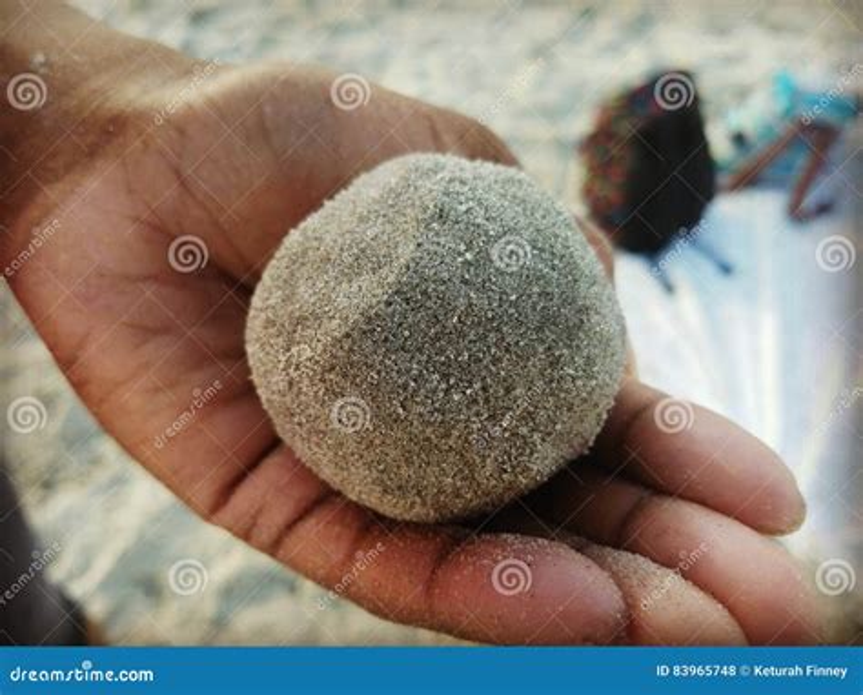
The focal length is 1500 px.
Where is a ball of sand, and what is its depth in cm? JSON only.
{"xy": [436, 337], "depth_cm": 25.1}
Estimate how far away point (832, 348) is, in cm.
29.5
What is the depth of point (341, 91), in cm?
31.0
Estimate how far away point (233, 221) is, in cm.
30.9
